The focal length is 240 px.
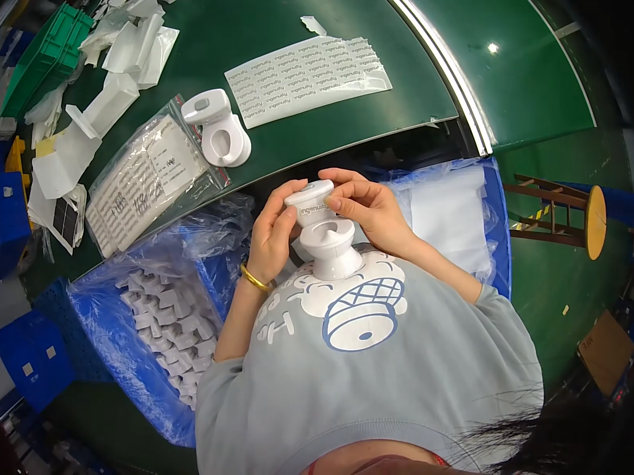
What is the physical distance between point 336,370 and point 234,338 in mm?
191

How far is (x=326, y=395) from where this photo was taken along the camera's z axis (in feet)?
0.589

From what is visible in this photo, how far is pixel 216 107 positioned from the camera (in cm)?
26.5

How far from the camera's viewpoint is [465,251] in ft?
2.919

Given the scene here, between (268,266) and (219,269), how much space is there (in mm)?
202

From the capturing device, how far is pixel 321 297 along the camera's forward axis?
9.97 inches

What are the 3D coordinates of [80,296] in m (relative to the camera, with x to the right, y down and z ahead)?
(-0.707, 0.170, 0.457)

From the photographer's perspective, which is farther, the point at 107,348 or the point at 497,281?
the point at 497,281

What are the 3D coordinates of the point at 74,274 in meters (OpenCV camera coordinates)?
(-0.641, 0.091, 0.398)

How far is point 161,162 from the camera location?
347mm

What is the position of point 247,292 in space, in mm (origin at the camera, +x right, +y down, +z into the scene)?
(-93, 74, 311)

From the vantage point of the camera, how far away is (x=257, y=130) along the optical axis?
0.358 m

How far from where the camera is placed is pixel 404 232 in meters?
0.287

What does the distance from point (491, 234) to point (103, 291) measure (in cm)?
147.4

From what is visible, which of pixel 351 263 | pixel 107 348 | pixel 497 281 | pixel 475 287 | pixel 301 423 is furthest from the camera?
pixel 497 281

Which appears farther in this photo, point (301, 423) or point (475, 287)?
point (475, 287)

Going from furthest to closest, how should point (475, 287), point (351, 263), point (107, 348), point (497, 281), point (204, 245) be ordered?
1. point (497, 281)
2. point (107, 348)
3. point (204, 245)
4. point (475, 287)
5. point (351, 263)

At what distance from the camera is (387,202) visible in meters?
0.287

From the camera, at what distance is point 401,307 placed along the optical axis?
8.88 inches

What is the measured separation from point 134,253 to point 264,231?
0.313 metres

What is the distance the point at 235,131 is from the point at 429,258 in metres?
0.315

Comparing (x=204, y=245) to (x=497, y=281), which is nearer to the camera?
(x=204, y=245)

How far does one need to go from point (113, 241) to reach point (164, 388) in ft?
2.029
